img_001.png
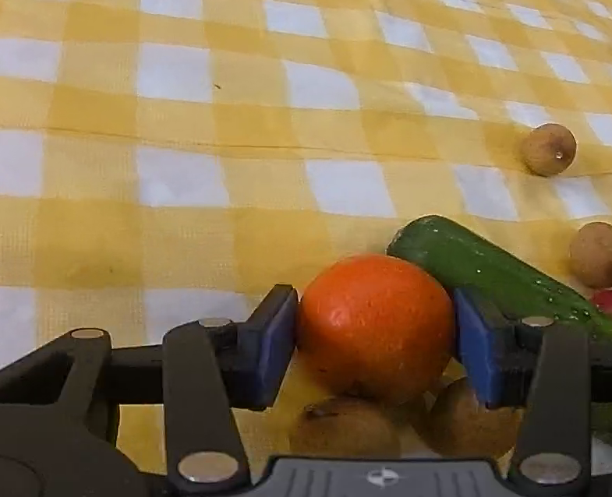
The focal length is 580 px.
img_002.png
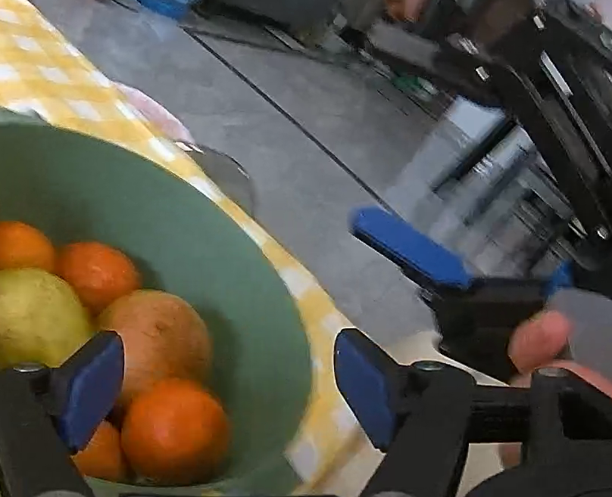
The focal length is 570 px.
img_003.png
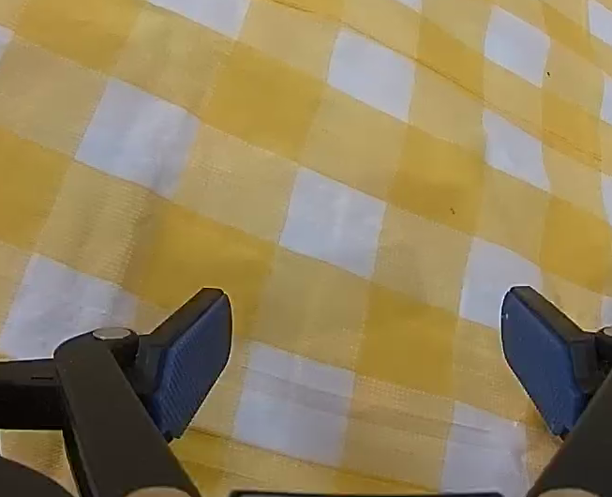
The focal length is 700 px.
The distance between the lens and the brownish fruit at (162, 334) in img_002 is 23.2 centimeters.
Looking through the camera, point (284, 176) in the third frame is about 20.8 centimeters away.
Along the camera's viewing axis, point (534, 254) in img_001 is 22.5 centimeters out.
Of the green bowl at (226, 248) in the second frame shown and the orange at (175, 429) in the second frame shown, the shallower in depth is the orange.
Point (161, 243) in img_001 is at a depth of 17.7 centimeters.
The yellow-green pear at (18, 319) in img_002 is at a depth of 18.6 centimeters.
